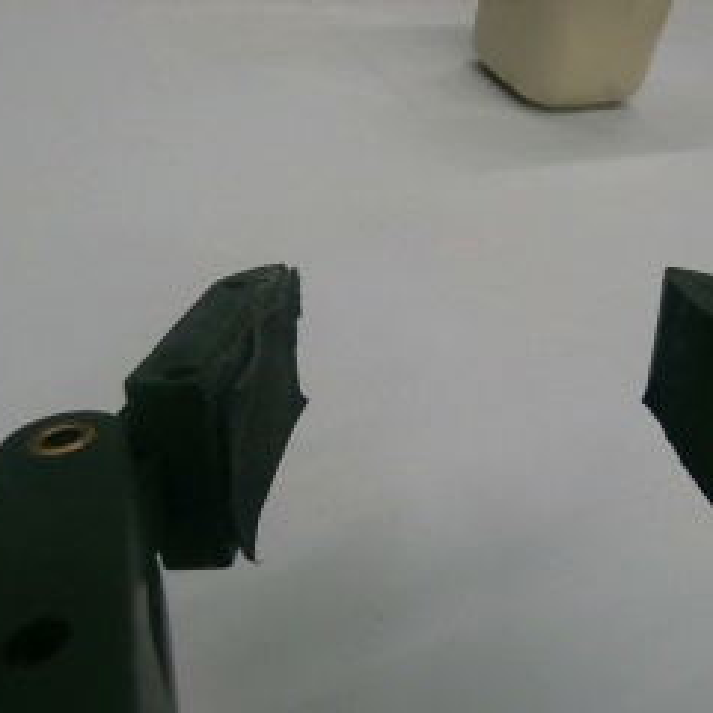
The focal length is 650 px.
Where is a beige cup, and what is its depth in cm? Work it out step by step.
Location: (562, 49)
Edge pixels: (479, 53), (652, 53)
Size in pixels = 652 − 479 = 173 px
Actual size ≈ 9.2 cm
Depth = focal length × actual size / size in pixels = 650 × 9.2 / 173 = 34.6 cm
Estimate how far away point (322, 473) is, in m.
0.161
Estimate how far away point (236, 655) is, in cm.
12.8
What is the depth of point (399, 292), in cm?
21.7
